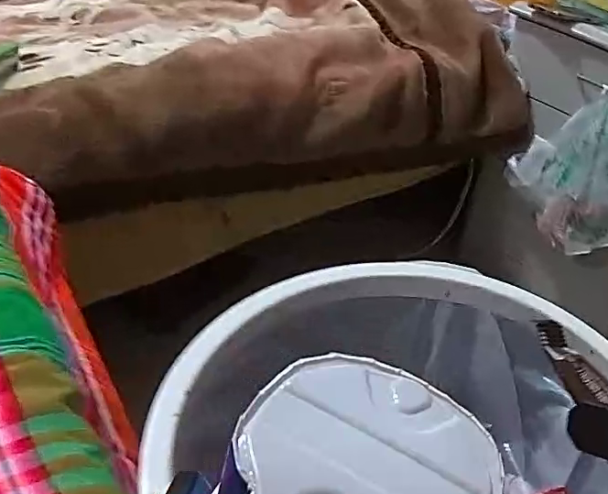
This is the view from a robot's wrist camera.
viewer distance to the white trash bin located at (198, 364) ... 22.8 centimetres
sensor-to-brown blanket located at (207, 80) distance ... 67.7 centimetres
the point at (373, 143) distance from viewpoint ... 82.4 centimetres
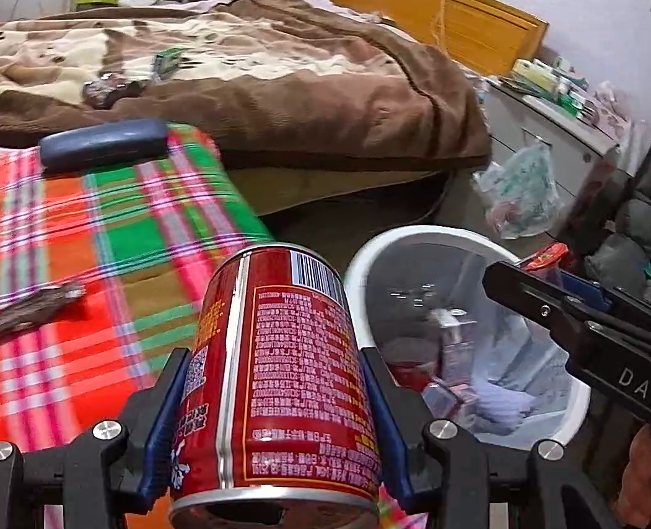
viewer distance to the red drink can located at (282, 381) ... 8.4 centimetres
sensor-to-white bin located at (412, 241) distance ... 35.2 centimetres
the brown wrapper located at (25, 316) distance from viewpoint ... 18.6 centimetres
